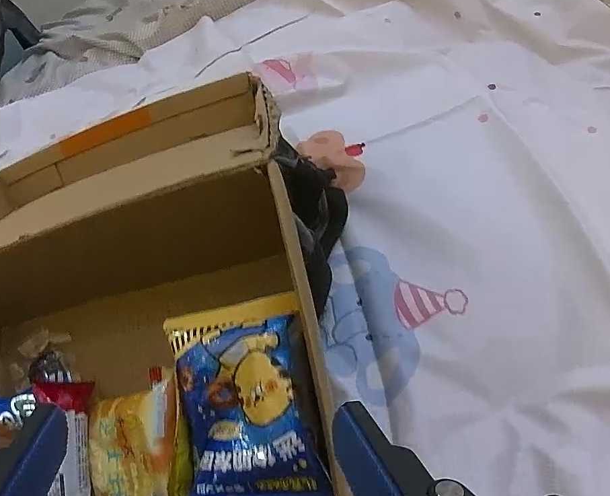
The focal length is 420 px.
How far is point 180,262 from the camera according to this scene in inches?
10.92

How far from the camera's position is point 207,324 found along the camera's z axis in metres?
0.210

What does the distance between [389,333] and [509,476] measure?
123 millimetres

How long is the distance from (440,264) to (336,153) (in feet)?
0.509

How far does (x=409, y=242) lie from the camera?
0.307 metres

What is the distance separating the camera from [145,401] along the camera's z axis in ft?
0.653

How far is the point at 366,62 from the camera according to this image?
0.464 m

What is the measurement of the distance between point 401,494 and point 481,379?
0.187 m

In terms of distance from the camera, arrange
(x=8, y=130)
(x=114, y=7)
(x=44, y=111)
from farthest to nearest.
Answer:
(x=114, y=7) > (x=44, y=111) > (x=8, y=130)

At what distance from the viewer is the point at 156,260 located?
26.8 cm

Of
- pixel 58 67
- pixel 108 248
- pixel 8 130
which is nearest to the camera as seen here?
pixel 108 248

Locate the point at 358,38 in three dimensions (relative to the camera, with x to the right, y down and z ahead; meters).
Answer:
(0.089, -0.288, 0.522)

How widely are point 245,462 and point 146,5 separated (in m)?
1.078

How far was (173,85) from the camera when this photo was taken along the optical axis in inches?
24.09

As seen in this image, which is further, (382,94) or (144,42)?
(144,42)

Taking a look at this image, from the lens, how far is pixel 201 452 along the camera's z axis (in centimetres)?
18.7

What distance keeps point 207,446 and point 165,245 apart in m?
0.131

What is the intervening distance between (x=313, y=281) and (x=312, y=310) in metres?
0.105

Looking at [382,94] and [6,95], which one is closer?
[382,94]

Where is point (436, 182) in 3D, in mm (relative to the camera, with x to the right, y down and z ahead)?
(111, -55, 334)

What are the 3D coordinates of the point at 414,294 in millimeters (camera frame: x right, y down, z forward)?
(77, 30, 281)

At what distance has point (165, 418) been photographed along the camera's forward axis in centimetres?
19.4

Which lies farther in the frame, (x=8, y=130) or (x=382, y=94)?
(x=8, y=130)
